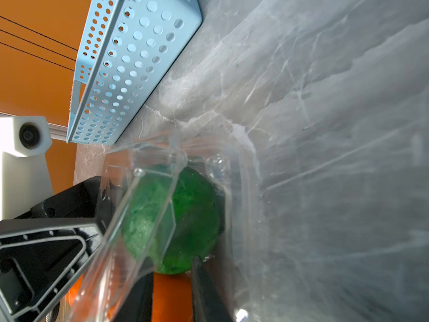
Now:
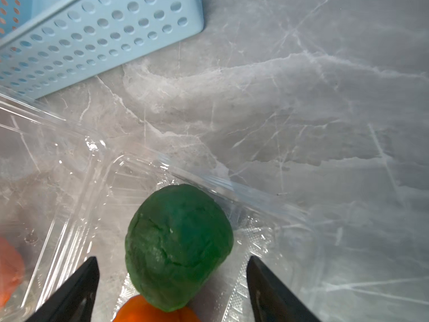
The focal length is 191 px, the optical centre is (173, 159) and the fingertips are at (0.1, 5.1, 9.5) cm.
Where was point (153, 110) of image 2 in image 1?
[179, 107]
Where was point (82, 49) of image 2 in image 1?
[123, 86]
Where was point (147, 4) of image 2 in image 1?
[145, 26]
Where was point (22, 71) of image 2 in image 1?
[97, 125]
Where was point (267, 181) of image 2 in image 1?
[288, 119]
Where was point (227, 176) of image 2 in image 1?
[245, 134]
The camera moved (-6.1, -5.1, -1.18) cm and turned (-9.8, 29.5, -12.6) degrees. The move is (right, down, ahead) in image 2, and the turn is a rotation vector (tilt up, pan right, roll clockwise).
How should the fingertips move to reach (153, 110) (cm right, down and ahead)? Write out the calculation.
Same point in image 1: (179, 107)
Lens distortion: small
Corrected for the turn = (179, 107) rotated by (9.8, -29.5, 12.6) degrees = (89, 52)
Parallax in x = 89 - 153 = -64 px
Pixels from centre = 89 - 173 = -84 px
Depth = (focal length × move right - pixels from centre × move ahead) / parallax = (191 × (-6.1) - (-84) × (-1.18)) / (-64) = (-1165.1 - 99.12) / (-64) = -1264.22 / (-64) = 19.8 cm
Right of the camera ≈ -2.0 cm
Down from the camera ≈ -4.7 cm
Offset = (right, down, depth) - fingertips = (-2.0, -4.7, 19.8) - (0.1, 5.1, 9.5) = (-2.1, -9.8, 10.3) cm
Is that point where the fingertips would close? no
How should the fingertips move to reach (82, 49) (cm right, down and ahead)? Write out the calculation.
Same point in image 1: (123, 86)
Lens distortion: small
Corrected for the turn = (123, 86) rotated by (9.8, -29.5, 12.6) degrees = (7, -16)
Parallax in x = 7 - 82 = -75 px
Pixels from centre = 7 - 173 = -166 px
Depth = (focal length × move right - pixels from centre × move ahead) / parallax = (191 × (-6.1) - (-166) × (-1.18)) / (-75) = (-1165.1 - 195.88) / (-75) = -1360.98 / (-75) = 18.1 cm
Right of the camera ≈ -8.6 cm
Down from the camera ≈ -9.7 cm
Offset = (right, down, depth) - fingertips = (-8.6, -9.7, 18.1) - (0.1, 5.1, 9.5) = (-8.7, -14.8, 8.6) cm
Is that point where the fingertips would close? no
